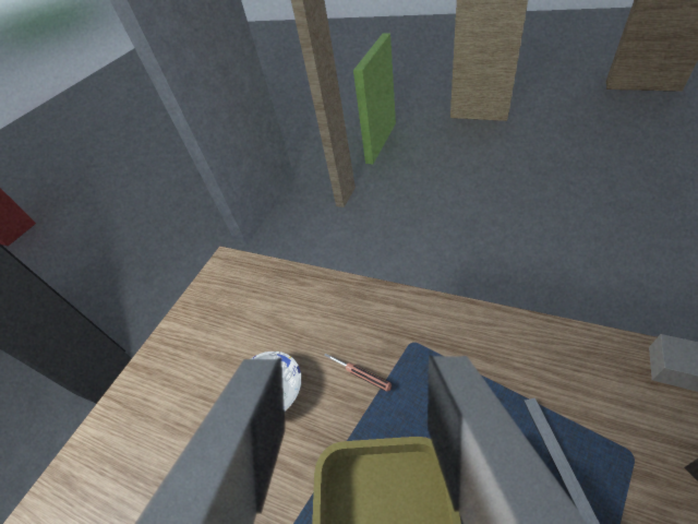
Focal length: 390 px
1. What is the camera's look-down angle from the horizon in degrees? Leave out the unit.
48
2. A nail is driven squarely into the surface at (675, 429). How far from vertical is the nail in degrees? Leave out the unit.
0
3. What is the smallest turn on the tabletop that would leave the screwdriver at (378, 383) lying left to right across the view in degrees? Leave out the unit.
32
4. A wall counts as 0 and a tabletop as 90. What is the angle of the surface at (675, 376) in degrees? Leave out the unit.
2
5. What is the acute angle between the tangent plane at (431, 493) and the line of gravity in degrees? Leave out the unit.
90
